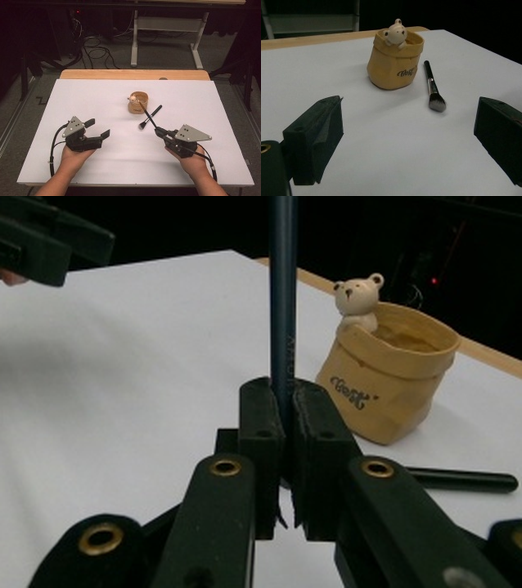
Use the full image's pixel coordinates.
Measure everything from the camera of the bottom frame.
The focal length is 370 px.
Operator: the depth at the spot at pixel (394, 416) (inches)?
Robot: About 9.9 inches.
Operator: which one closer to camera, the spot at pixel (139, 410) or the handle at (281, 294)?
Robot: The handle at (281, 294).
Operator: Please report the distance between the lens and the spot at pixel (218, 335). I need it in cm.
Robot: About 38.0 centimetres.
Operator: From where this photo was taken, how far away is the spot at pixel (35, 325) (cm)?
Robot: About 35.5 centimetres.
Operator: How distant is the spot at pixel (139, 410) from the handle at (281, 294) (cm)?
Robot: About 21.3 centimetres.
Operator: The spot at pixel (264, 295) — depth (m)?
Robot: About 0.481 metres.
